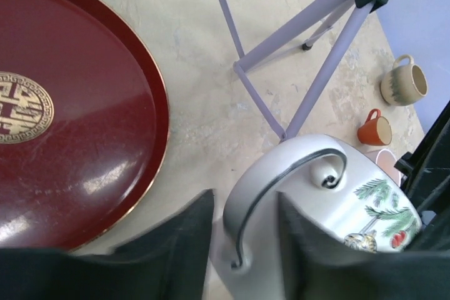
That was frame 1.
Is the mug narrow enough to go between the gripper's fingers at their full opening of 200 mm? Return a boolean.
True
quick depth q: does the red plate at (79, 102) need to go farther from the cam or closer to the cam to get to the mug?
Farther.
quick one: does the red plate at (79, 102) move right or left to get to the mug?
Right.
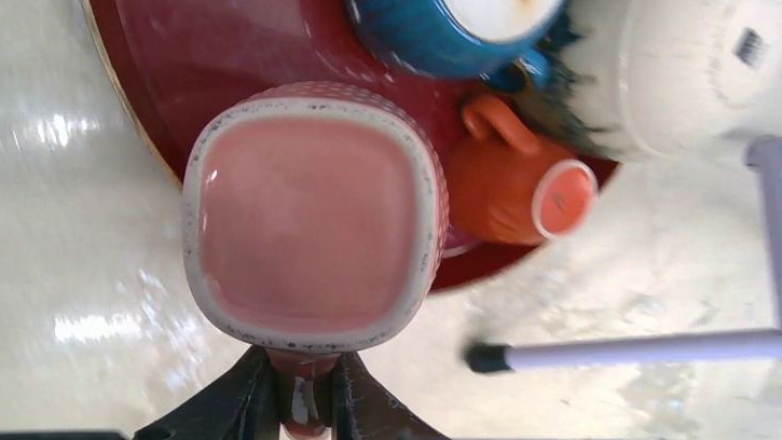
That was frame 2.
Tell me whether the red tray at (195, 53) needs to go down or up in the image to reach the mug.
Down.
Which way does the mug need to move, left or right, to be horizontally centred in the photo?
Left.
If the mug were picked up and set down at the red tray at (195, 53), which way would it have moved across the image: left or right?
Left.
